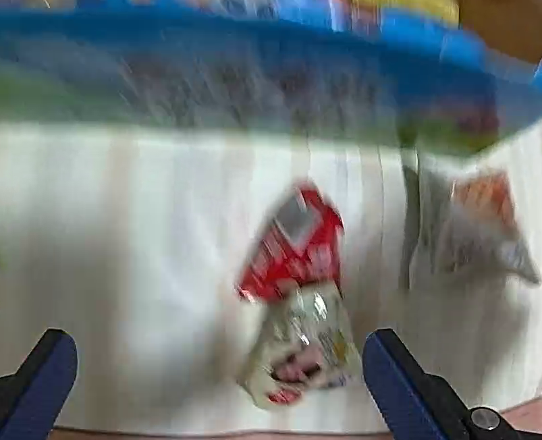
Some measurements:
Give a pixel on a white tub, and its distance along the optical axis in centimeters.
not in view
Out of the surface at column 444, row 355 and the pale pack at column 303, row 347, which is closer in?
the pale pack at column 303, row 347
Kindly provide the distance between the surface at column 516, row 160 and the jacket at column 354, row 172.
not in the image
